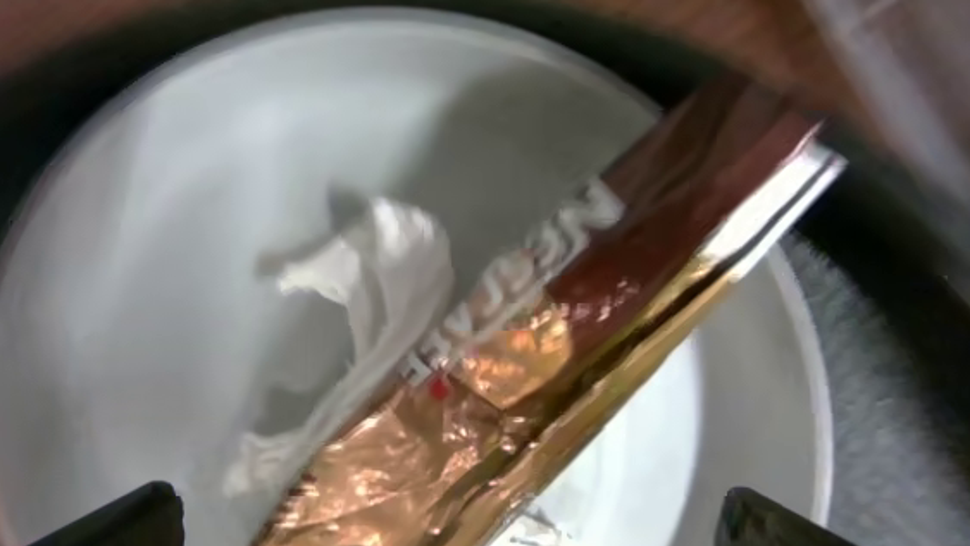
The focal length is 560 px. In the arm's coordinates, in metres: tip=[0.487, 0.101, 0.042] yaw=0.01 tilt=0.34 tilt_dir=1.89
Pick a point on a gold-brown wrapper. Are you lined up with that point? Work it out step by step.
Gold-brown wrapper: at (414, 488)
Going straight down, the gripper lands at: (449, 499)
Gap right in the picture ≈ -0.007 m
Gap up in the picture ≈ 0.001 m
Picture right, in the arm's axes = (cos(yaw), sin(yaw)) = (cos(0.01), sin(0.01)) = (1.000, 0.010)
Picture up, in the arm's axes = (-sin(yaw), cos(yaw)) = (-0.010, 1.000)
Move = gap right × picture right + gap up × picture up = -0.007 × (1.000, 0.010) + 0.001 × (-0.010, 1.000) = (-0.007, 0.001) m
Target = tip + move = (0.487, 0.101) + (-0.007, 0.001) = (0.480, 0.102) m
Distance to move = √((-0.007)² + 0.001²) = 0.007 m
Lined up (within 0.02 m)? 0.007 < 0.02, so yes
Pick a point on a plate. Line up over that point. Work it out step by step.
Plate: at (426, 109)
Going straight down, the gripper lands at: (449, 499)
Gap right in the picture ≈ -0.009 m
Gap up in the picture ≈ 0.076 m
Picture right, in the arm's axes = (cos(yaw), sin(yaw)) = (cos(0.01), sin(0.01)) = (1.000, 0.010)
Picture up, in the arm's axes = (-sin(yaw), cos(yaw)) = (-0.010, 1.000)
Move = gap right × picture right + gap up × picture up = -0.009 × (1.000, 0.010) + 0.076 × (-0.010, 1.000) = (-0.010, 0.076) m
Target = tip + move = (0.487, 0.101) + (-0.010, 0.076) = (0.477, 0.177) m
Distance to move = √((-0.010)² + 0.076²) = 0.077 m
Lined up before the move (within 0.02 m)? 0.077 ≥ 0.02, so no
